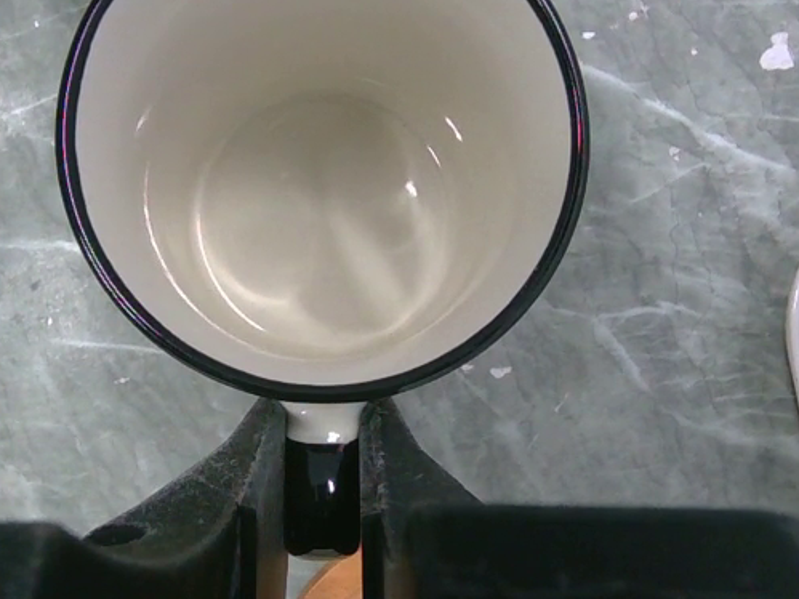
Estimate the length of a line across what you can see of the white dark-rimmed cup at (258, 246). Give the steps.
Physical size ≈ 8.1 cm
Opposite edges: (82, 246), (566, 246)
Apparent size = 566 − 82 = 484 px
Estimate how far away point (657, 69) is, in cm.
22.1
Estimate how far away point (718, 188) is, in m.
0.222
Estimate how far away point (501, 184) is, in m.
0.138
